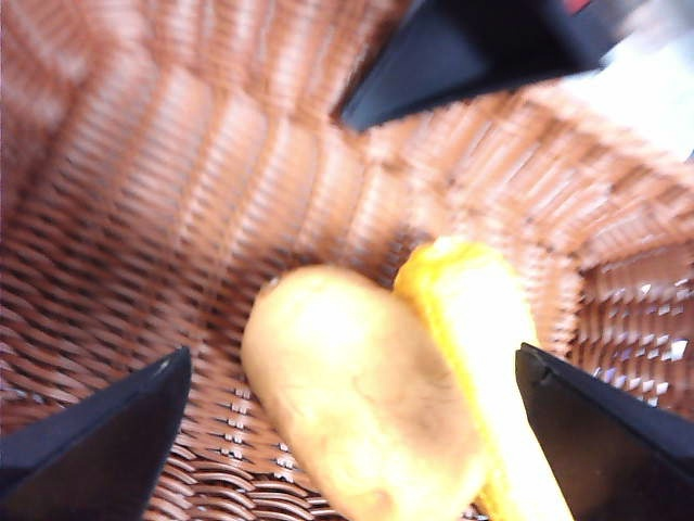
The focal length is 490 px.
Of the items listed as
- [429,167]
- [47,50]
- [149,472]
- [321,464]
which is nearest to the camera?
[149,472]

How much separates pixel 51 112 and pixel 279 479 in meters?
0.155

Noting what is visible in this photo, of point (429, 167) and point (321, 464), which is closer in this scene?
point (321, 464)

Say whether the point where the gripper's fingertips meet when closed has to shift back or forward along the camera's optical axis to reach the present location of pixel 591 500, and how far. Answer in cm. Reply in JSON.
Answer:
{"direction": "back", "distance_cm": 5.2}

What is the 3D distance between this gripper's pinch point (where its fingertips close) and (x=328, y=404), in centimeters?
2.8

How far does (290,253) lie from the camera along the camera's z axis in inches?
7.55

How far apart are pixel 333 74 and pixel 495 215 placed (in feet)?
0.317

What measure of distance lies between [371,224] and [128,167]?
9.5cm

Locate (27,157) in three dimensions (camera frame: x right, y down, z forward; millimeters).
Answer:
(-113, -36, 171)

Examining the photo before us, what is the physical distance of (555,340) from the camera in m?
0.224

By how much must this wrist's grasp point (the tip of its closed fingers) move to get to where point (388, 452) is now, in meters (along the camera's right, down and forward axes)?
(0.010, 0.029, 0.013)

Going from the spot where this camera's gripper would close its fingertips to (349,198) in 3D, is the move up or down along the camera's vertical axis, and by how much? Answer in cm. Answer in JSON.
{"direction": "up", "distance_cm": 5.3}

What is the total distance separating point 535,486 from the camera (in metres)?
0.099

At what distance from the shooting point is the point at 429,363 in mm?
159

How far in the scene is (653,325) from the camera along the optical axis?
0.211 meters

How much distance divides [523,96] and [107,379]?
17.8 centimetres

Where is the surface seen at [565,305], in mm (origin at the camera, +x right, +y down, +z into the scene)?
(97, 20, 229)

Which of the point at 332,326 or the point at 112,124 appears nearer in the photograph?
the point at 332,326

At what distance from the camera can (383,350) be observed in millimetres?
158

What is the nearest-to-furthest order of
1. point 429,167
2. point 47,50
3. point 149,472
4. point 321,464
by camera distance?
point 149,472
point 321,464
point 47,50
point 429,167

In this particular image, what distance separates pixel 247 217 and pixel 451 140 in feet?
0.295

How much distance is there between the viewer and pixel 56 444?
6.7cm

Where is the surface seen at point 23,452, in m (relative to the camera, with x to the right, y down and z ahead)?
(-0.044, 0.025, 0.065)

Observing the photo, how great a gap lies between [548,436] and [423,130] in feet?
0.459

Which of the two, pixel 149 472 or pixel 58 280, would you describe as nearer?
pixel 149 472

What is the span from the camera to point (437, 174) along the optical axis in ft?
0.718

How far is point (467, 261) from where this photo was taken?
18.0 centimetres
